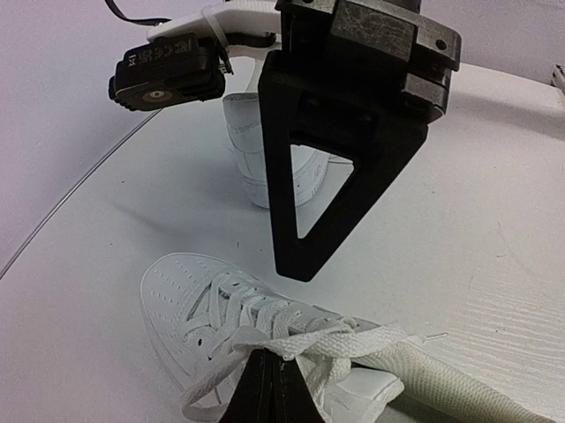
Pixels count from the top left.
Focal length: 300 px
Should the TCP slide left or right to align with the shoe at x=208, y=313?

Left

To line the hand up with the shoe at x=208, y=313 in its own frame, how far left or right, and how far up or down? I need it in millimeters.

37 millimetres to the left, then 33 millimetres down

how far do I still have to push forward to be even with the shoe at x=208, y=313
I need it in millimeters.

53 millimetres

